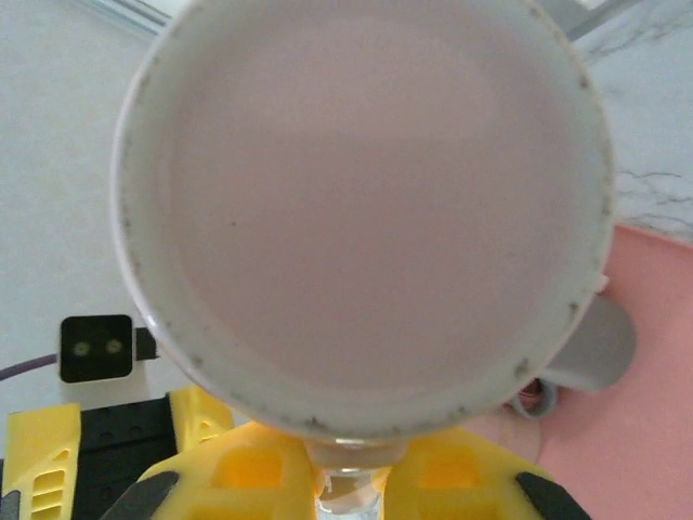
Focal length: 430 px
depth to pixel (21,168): 573 mm.
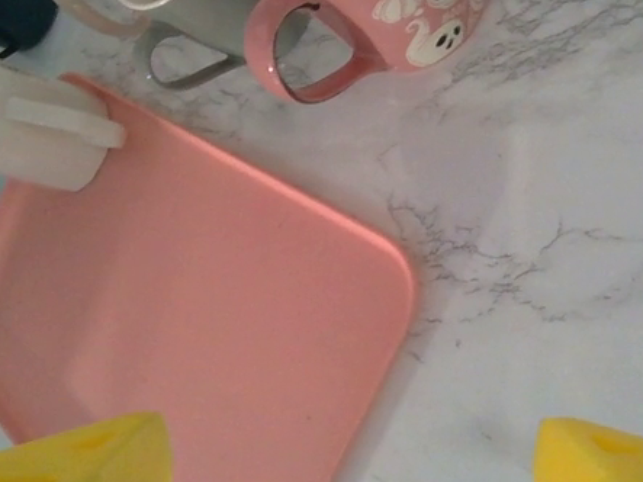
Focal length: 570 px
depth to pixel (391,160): 322 mm.
